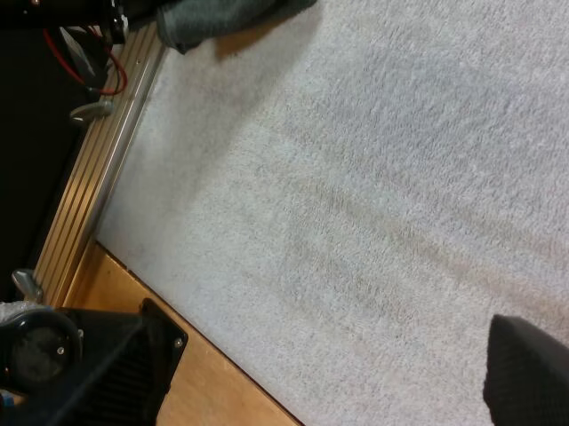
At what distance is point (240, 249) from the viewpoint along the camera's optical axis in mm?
451

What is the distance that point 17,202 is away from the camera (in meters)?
0.840

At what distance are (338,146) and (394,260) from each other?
0.330ft

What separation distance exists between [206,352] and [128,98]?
34.5 centimetres

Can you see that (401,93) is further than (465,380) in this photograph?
Yes

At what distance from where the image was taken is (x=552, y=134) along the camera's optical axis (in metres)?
0.297

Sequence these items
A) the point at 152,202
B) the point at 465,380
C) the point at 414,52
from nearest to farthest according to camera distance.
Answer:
1. the point at 465,380
2. the point at 414,52
3. the point at 152,202

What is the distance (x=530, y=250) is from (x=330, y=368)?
0.495 ft

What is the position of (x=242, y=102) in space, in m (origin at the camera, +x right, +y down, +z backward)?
(-0.044, -0.107, -0.488)

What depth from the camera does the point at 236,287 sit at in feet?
1.461

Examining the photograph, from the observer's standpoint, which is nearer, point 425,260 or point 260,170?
point 425,260

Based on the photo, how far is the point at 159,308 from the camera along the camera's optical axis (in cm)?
51.6

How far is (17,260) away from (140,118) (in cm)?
38.2

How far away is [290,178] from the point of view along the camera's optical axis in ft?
1.402

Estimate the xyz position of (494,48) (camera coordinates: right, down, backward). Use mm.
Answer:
(123, -105, -331)

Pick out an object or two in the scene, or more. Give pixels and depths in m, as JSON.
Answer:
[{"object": "folded towel", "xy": [231, 18], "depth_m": 0.463}]

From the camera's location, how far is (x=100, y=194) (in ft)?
2.166

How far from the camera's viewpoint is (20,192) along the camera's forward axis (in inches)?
33.09
